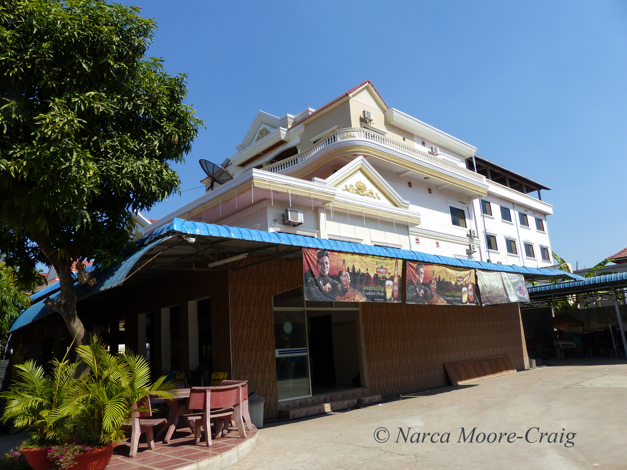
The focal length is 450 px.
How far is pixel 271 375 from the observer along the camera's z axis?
10242 millimetres

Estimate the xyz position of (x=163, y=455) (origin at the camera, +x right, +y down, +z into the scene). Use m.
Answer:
(-2.18, 3.21, 6.54)

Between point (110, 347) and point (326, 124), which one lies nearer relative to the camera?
point (110, 347)

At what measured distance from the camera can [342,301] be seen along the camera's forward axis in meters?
11.6

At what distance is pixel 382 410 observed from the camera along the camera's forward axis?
423 inches

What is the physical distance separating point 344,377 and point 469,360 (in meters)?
4.93

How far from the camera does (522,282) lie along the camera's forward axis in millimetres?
15992

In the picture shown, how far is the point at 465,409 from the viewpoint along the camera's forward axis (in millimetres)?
10031

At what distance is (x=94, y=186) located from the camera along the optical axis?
7152 mm

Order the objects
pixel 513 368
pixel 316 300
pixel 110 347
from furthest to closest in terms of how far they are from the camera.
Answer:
pixel 513 368
pixel 110 347
pixel 316 300

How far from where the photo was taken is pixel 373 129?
878 inches

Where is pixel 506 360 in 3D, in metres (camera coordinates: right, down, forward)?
(8.04, 5.23, 18.72)

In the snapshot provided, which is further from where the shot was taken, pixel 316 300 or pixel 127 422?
pixel 316 300

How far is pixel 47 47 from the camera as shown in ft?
22.9

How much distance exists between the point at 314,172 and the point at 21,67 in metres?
13.5

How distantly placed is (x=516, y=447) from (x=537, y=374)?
11941 mm

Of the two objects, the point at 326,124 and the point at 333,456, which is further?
the point at 326,124

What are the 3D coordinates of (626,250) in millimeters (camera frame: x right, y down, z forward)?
(24807, 1255, 35625)

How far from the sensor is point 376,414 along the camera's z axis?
10.2 m

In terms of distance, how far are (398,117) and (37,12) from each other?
19.0 meters

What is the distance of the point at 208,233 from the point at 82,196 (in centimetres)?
202

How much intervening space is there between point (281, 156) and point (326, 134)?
413 centimetres

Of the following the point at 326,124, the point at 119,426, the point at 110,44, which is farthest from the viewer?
the point at 326,124
